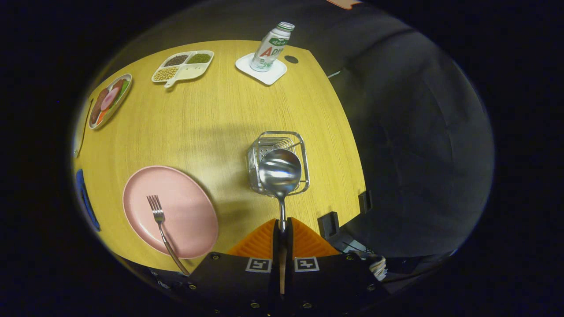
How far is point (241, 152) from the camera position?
0.913 feet

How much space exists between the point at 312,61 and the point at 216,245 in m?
0.763

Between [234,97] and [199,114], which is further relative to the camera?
[234,97]

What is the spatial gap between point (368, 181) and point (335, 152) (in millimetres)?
579

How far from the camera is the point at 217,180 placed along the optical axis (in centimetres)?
24.9

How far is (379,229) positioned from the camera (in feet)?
2.563

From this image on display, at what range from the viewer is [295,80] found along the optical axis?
0.383m

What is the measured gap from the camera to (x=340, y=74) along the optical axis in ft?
2.119

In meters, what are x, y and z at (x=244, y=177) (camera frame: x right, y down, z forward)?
(-0.079, 0.029, 0.272)

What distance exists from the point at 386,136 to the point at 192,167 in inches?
31.56

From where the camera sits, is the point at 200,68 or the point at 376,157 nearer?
the point at 200,68

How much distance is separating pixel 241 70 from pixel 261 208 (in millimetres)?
402

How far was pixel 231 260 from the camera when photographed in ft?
0.199

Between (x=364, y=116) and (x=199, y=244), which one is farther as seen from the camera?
(x=364, y=116)

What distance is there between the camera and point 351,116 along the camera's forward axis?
0.736 meters

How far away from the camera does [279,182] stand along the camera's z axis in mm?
134

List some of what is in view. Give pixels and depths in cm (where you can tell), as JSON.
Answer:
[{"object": "white square coaster", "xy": [274, 75], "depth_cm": 34.7}, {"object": "wire cutlery holder", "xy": [299, 145]}, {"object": "fork", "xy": [159, 220]}, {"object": "wooden table", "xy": [220, 119], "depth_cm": 27.0}, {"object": "pink plate", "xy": [185, 207], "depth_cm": 20.6}, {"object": "white bottle", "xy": [272, 47]}]

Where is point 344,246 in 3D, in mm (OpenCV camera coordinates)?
(606, 960, 1147)
